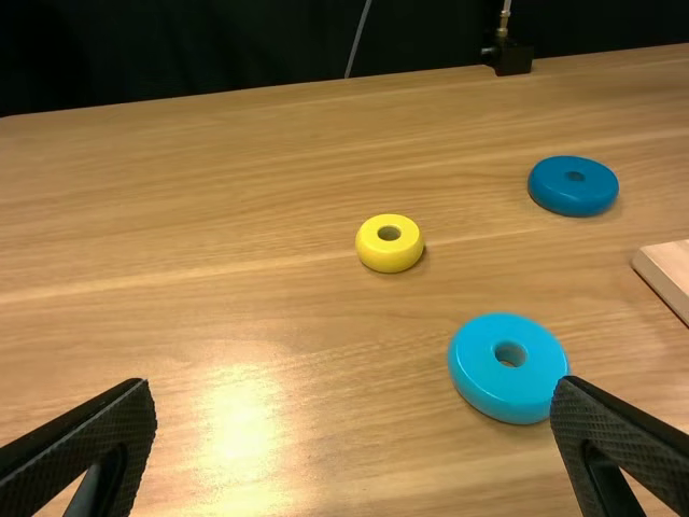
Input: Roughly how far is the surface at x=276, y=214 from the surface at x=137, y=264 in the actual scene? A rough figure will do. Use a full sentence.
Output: The distance separating the surface at x=276, y=214 and the surface at x=137, y=264 is roughly 4 inches.
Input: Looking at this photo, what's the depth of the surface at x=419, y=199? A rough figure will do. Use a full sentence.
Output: The distance between the lens and the surface at x=419, y=199 is 14 inches.
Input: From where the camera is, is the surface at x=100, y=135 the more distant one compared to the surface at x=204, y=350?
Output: Yes
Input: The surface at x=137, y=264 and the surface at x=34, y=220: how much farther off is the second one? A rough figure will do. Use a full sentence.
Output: The depth offset of the surface at x=34, y=220 relative to the surface at x=137, y=264 is 2 inches.
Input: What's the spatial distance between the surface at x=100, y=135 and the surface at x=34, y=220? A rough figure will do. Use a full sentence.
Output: distance from the surface at x=100, y=135 to the surface at x=34, y=220 is roughly 6 inches
